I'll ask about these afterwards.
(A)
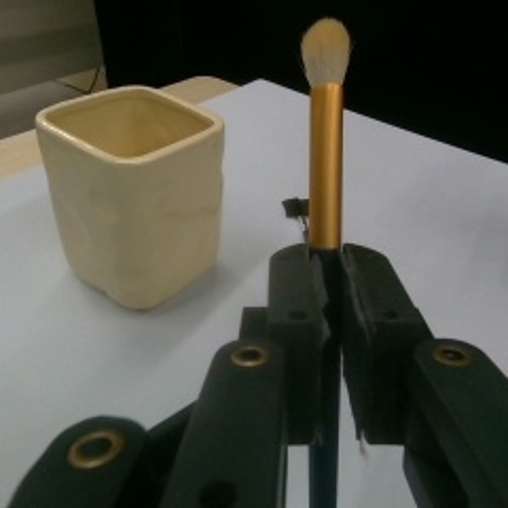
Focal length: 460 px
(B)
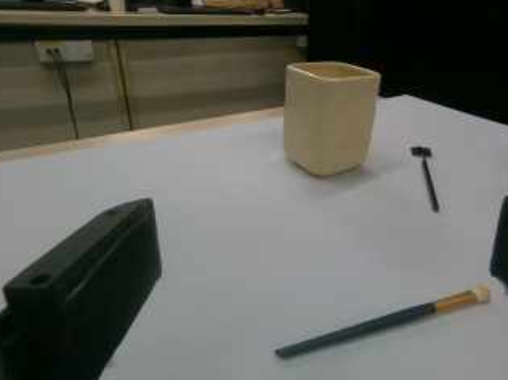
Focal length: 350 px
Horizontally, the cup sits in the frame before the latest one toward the left.
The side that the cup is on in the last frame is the right.
